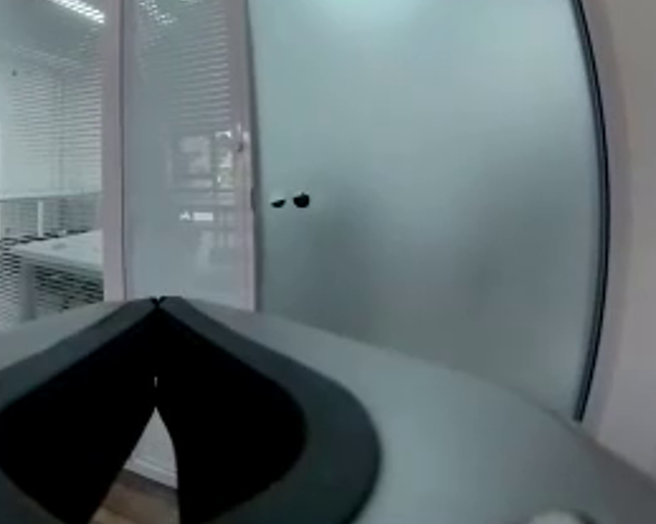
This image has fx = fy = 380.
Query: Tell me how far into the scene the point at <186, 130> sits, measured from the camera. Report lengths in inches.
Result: 36.9 inches, roughly.
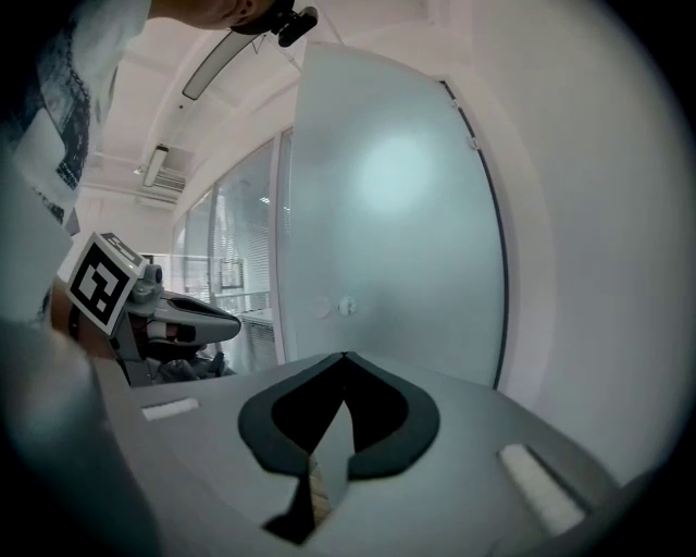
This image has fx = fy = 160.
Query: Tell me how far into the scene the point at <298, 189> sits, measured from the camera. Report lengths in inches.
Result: 13.4 inches, roughly.
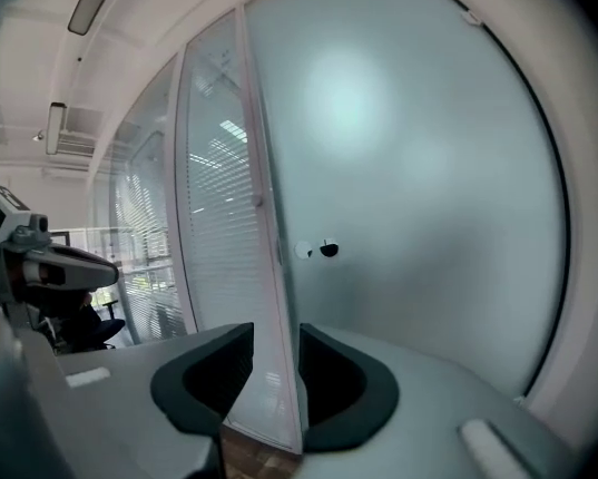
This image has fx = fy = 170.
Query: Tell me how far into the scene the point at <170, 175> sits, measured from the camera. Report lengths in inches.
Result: 21.3 inches, roughly.
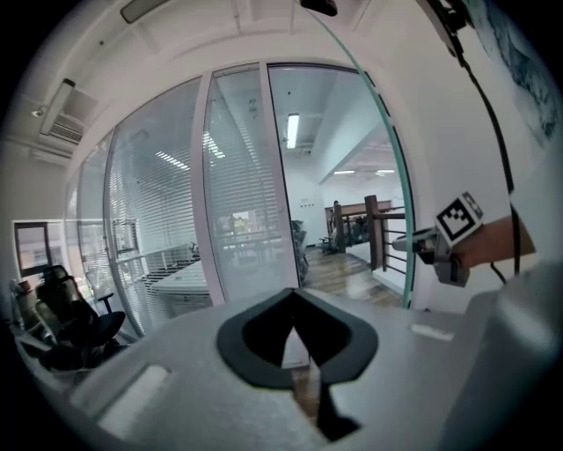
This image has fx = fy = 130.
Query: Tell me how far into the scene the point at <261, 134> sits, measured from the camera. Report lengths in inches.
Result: 24.1 inches, roughly.
